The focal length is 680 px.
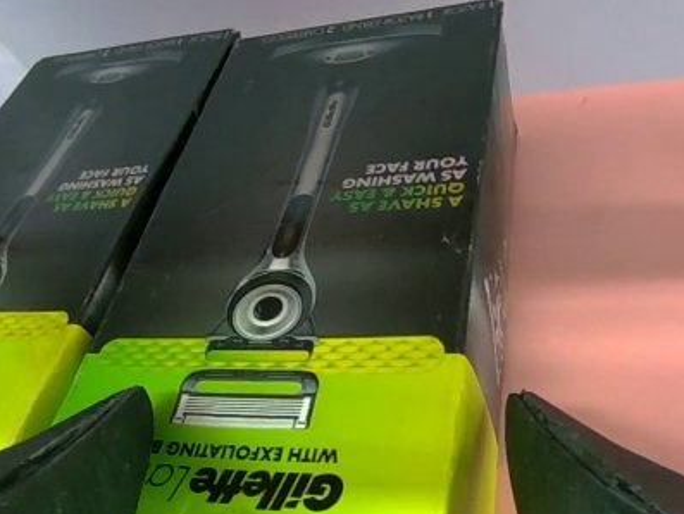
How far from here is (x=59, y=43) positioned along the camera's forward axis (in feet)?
1.352

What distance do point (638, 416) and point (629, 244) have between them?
0.203ft

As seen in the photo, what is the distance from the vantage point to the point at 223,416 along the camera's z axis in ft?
0.477

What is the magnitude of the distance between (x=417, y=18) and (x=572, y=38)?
0.146 m

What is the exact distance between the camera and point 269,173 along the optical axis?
0.195 meters

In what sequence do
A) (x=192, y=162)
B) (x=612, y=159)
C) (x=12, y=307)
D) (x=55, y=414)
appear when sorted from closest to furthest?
1. (x=55, y=414)
2. (x=12, y=307)
3. (x=192, y=162)
4. (x=612, y=159)

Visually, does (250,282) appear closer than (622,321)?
Yes

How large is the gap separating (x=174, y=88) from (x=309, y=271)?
0.113 meters

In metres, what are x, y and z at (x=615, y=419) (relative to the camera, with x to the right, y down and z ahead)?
(0.072, 0.043, 0.174)

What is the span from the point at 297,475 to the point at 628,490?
66 millimetres

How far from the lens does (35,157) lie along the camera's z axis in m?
0.242

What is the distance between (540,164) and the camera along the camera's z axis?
25.0 centimetres

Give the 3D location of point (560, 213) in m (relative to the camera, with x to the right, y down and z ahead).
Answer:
(0.074, -0.015, 0.231)

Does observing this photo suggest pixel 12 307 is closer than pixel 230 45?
Yes

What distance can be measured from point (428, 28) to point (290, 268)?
0.320 ft

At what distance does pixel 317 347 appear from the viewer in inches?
5.89

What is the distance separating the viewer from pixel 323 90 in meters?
0.214

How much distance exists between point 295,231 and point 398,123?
0.044 m

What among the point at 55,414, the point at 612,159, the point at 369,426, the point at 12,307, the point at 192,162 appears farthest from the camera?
the point at 612,159

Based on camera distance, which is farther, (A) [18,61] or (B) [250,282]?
(A) [18,61]

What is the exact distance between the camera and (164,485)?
13.9 centimetres

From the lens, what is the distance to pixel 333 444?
13.3cm

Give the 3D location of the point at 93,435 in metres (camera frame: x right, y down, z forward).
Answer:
(-0.043, 0.031, 0.117)
